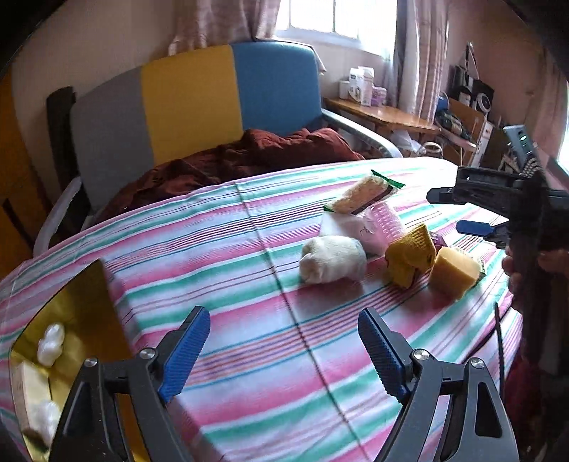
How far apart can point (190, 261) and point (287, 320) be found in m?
0.148

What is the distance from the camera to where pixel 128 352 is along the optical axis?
0.147 m

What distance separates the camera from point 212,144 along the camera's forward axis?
2.509 feet

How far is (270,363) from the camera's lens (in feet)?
0.606

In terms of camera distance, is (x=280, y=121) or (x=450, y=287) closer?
(x=450, y=287)

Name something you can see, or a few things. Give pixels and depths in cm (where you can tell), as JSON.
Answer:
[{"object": "white rolled sock", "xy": [333, 265], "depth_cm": 22.2}, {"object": "gold tray", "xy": [85, 313]}, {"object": "small box", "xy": [30, 391]}, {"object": "yellow rolled sock", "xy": [411, 258], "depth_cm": 21.9}, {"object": "maroon blanket", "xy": [242, 160], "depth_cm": 64.0}, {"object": "green-edged snack pack", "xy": [363, 194], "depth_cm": 26.9}]

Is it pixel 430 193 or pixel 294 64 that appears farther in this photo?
pixel 294 64

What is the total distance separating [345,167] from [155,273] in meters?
0.422

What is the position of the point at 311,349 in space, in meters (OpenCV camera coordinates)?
(0.027, 0.096, 0.194)

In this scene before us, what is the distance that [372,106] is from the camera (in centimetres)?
98.6

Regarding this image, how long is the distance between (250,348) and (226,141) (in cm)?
80.9

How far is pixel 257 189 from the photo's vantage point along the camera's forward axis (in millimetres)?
377

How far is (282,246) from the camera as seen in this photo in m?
0.287

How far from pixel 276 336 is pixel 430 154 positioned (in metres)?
1.254

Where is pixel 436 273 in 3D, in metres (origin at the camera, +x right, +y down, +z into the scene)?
(0.193, 0.030, 0.226)

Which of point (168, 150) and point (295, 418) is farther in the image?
point (168, 150)

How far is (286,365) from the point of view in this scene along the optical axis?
183 mm

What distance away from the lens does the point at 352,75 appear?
89.9 centimetres
